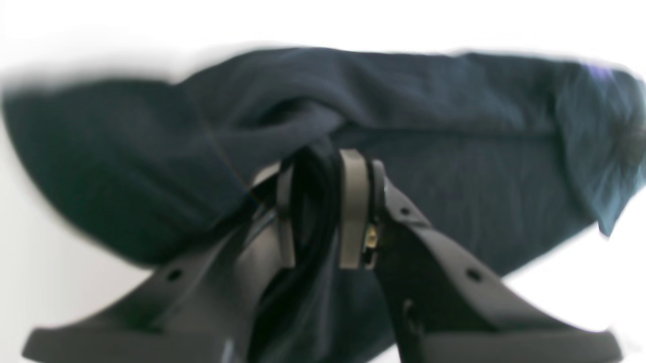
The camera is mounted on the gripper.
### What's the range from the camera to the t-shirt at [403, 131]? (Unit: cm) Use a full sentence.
The t-shirt at [403, 131] lies at roughly 18.7 cm from the camera.

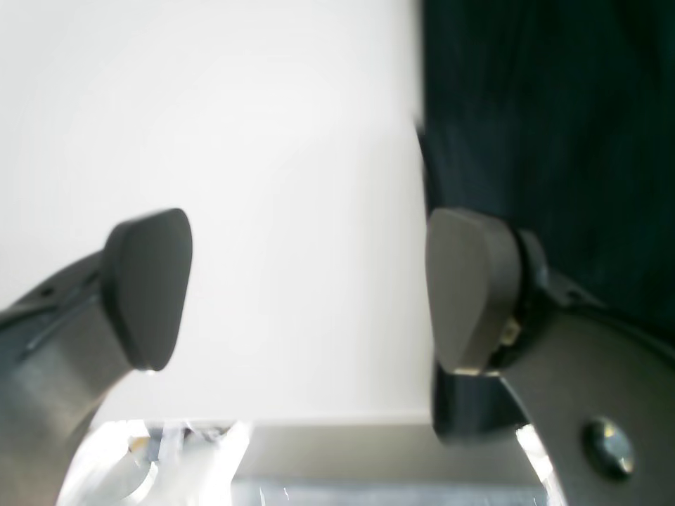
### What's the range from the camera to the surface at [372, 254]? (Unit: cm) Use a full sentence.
The surface at [372, 254] lies at roughly 22.2 cm from the camera.

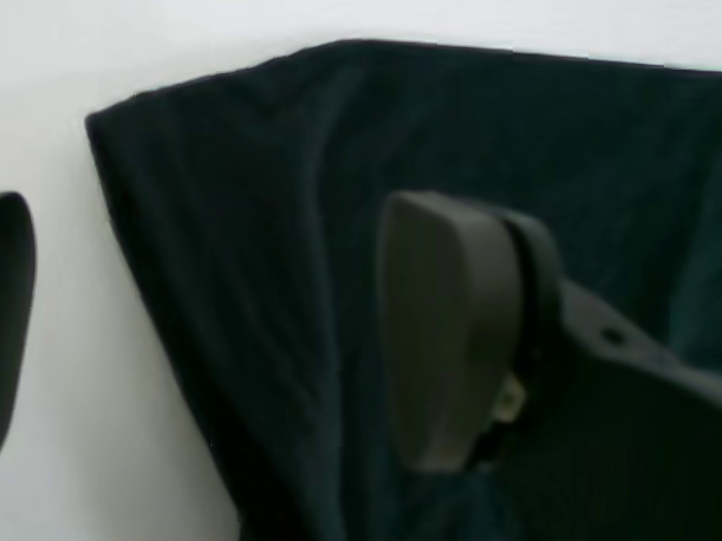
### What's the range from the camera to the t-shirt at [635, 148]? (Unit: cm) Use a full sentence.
The t-shirt at [635, 148] lies at roughly 23.3 cm from the camera.

